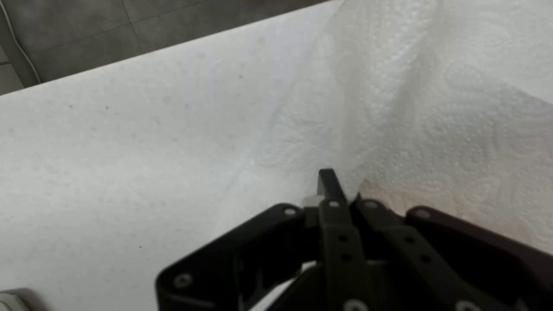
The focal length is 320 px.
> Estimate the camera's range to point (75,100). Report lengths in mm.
195 millimetres or so.
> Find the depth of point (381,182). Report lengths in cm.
Point (381,182) sits about 16.8 centimetres away.
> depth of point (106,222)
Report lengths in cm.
23.5 centimetres.
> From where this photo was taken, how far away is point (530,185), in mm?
162 millimetres from the camera.
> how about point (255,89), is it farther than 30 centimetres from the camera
No
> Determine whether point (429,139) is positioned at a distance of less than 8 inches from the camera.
Yes
